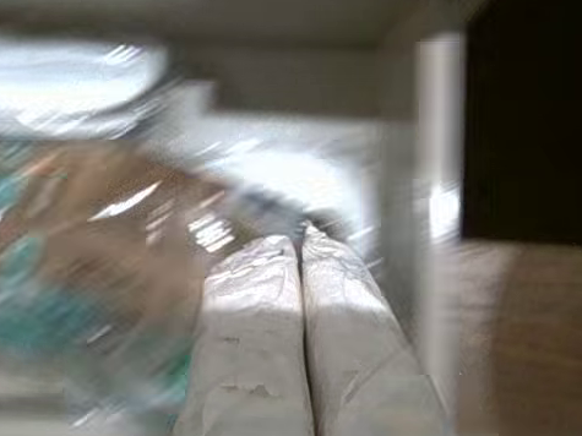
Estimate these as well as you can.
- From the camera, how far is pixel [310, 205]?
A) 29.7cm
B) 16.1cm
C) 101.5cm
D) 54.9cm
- D
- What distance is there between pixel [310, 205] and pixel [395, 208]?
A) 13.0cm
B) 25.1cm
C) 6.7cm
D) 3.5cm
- C
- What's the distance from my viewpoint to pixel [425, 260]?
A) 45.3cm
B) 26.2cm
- A
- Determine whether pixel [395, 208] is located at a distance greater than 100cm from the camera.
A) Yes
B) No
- B
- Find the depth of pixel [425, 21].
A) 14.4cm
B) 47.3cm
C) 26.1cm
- B
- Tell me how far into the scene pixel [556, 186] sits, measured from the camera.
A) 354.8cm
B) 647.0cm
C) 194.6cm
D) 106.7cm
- D
